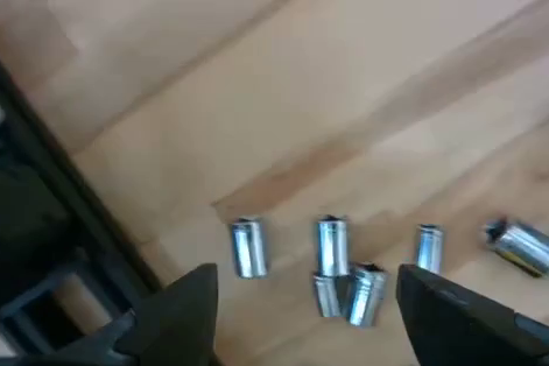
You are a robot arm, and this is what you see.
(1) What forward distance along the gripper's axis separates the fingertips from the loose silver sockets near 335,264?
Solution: 5.9 cm
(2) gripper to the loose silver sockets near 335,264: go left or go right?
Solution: right
